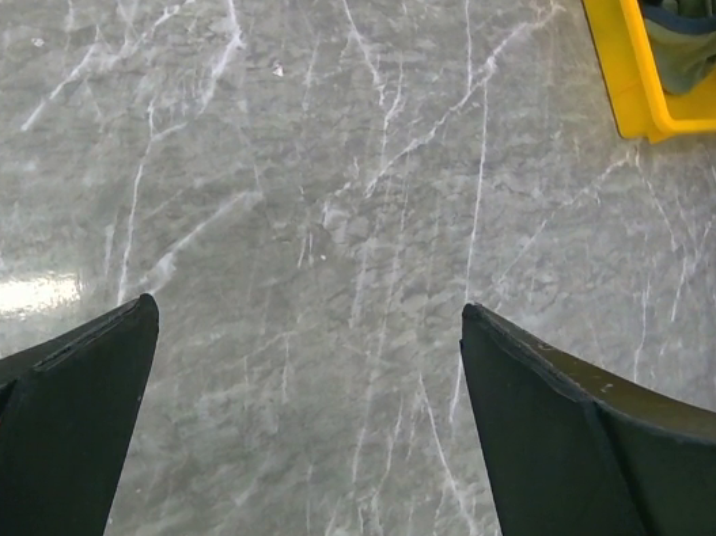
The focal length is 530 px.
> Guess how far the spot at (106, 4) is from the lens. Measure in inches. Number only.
14.9
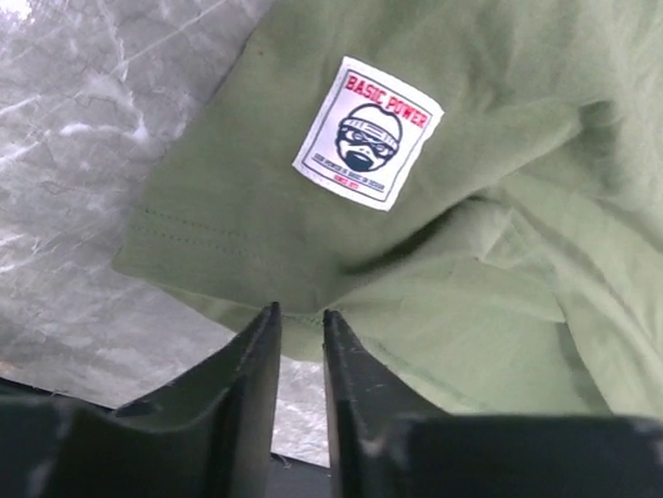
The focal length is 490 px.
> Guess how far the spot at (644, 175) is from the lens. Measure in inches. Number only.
7.4
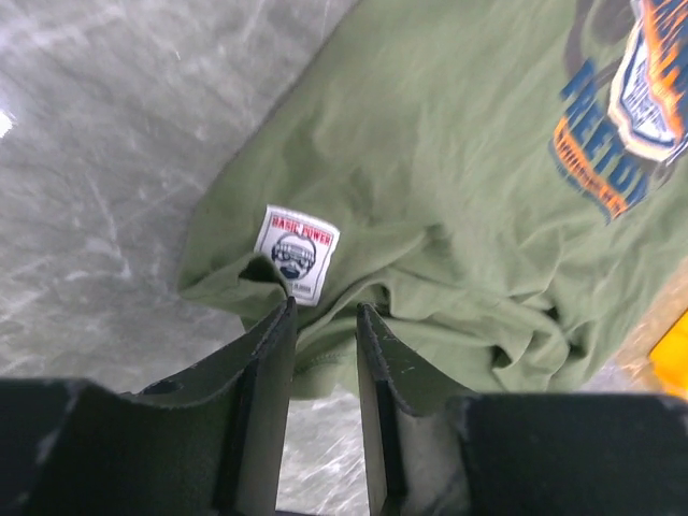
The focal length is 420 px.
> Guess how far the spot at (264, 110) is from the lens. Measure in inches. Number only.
7.1
